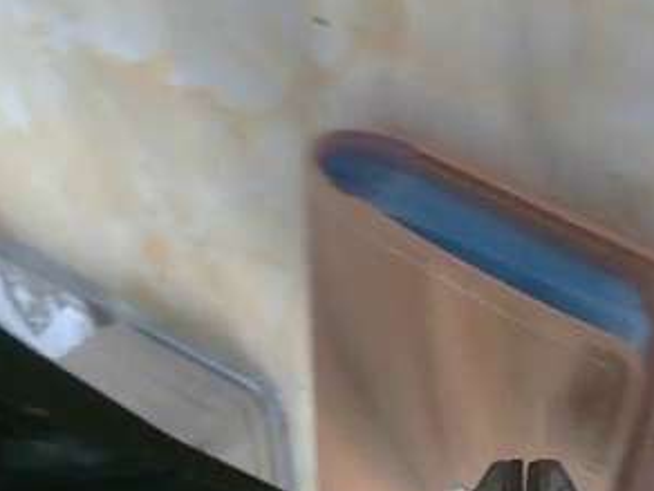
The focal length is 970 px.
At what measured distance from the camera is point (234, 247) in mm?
240

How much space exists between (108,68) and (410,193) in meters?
0.095

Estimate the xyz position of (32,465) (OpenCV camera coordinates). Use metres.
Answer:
(-0.043, 0.033, 0.156)

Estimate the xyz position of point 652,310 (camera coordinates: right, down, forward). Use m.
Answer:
(0.056, 0.011, 0.161)

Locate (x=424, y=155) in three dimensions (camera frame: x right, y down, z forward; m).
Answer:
(0.019, -0.017, 0.183)

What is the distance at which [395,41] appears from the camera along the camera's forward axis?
0.176m

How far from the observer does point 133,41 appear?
22.8cm

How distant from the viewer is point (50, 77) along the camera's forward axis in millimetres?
259

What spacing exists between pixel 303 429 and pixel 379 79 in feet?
0.360

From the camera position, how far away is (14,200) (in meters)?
0.304

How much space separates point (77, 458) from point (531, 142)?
3.46 inches

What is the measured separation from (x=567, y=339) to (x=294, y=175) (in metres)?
0.085

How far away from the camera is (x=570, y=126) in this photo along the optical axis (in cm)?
15.7

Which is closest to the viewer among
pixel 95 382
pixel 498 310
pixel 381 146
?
pixel 498 310

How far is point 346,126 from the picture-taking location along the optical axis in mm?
195

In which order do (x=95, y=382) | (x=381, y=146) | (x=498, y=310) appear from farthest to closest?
1. (x=95, y=382)
2. (x=381, y=146)
3. (x=498, y=310)

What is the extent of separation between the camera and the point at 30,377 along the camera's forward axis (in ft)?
0.511

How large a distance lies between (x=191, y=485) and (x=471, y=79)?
0.268ft

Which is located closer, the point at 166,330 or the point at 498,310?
the point at 498,310

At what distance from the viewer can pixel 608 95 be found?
0.149 metres

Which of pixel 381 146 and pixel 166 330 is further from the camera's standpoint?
pixel 166 330

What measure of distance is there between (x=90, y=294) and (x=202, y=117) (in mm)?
96
